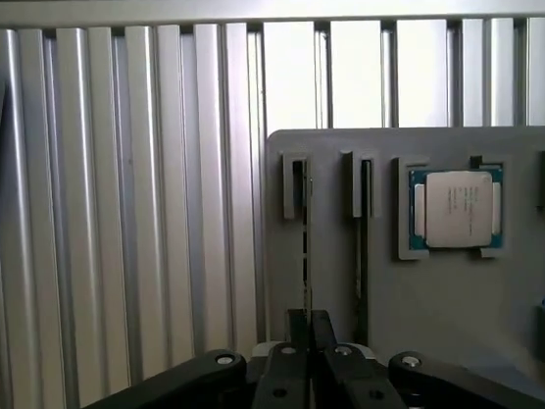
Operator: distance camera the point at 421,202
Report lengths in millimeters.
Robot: The camera is 210mm from the point at 421,202.
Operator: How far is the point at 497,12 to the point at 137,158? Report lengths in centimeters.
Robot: The distance is about 23.1cm.
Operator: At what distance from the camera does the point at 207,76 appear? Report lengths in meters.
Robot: Its depth is about 0.228m.
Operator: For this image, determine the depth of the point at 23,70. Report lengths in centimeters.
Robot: It's about 22.7cm away.
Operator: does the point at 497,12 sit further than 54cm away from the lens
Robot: No.
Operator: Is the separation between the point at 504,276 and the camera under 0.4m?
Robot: Yes.
